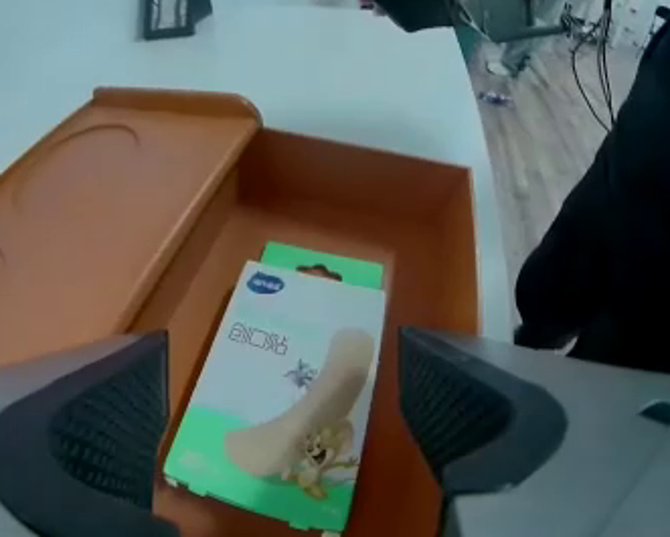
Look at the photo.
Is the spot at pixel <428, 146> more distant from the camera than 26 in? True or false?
False

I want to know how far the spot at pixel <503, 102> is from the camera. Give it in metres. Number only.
1.525

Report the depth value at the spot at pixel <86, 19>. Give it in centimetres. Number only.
31.6

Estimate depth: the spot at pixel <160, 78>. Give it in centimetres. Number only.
35.4

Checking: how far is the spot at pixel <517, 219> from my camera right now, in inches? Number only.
43.7

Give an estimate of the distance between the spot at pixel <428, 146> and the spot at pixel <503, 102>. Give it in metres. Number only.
1.735

